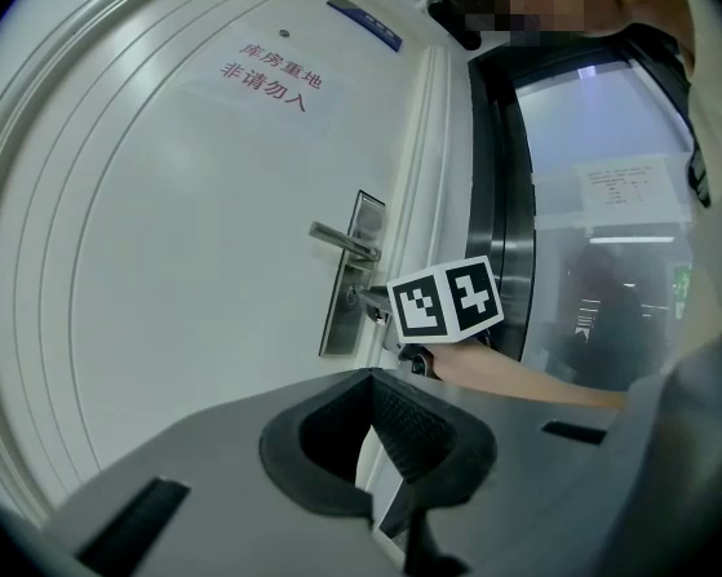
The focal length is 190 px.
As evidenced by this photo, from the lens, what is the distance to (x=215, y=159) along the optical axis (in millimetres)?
225

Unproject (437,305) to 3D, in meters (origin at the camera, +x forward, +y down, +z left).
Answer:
(0.143, 0.013, -0.058)

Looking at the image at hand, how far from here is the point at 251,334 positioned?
28.3 centimetres

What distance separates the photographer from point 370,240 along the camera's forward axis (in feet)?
1.254

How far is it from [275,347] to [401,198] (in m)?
0.390

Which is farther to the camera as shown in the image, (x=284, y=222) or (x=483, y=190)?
(x=483, y=190)

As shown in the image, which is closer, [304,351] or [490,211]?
[304,351]

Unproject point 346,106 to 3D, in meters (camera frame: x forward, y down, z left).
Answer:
(0.328, -0.400, 0.034)

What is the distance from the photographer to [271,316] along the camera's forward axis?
0.982 ft

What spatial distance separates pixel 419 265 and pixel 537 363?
46.2 cm

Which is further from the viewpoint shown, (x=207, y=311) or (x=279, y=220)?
(x=279, y=220)

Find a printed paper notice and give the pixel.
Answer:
(269, 72)

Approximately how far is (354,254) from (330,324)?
13.8 cm

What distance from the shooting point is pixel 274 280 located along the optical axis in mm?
298

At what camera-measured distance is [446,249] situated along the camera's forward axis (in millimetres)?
488

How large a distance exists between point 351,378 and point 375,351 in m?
0.297

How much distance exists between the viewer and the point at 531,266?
0.486 metres

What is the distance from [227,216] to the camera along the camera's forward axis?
251 mm
